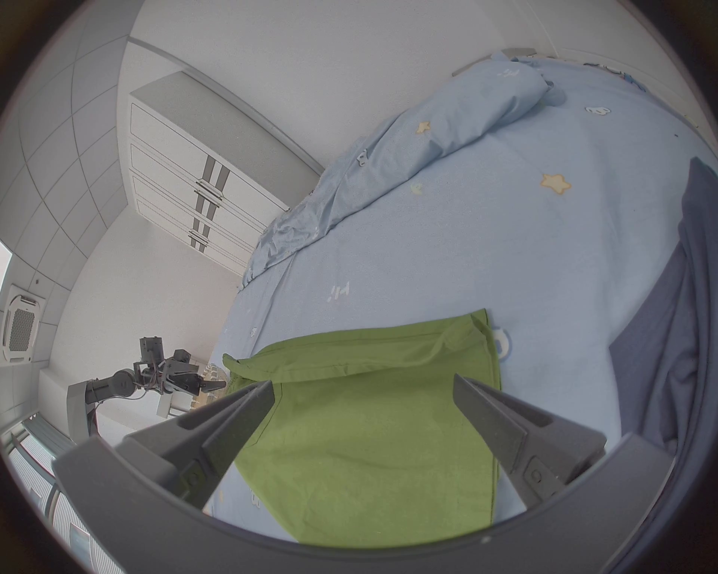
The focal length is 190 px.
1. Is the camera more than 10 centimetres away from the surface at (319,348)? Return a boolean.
true
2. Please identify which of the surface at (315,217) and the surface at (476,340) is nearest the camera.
the surface at (476,340)
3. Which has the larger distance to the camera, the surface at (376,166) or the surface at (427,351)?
the surface at (376,166)
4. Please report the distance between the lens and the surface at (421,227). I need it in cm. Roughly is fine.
26 centimetres
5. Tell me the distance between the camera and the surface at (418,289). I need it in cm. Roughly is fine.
22 centimetres
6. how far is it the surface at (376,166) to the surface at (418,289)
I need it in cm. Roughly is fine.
32 centimetres
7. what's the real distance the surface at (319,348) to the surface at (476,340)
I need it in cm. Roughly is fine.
20 centimetres
